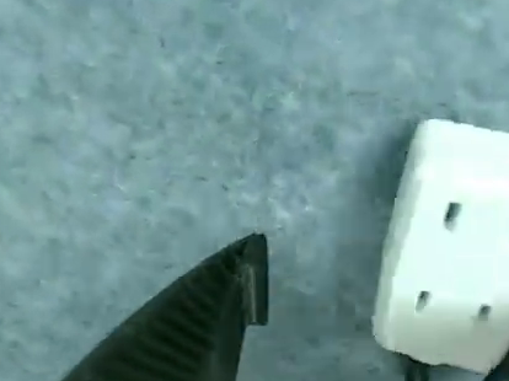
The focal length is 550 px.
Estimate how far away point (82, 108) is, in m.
0.125
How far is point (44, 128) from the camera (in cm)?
12.9
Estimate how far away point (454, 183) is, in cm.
9.6
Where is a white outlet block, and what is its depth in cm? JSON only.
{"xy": [475, 242], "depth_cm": 9.9}
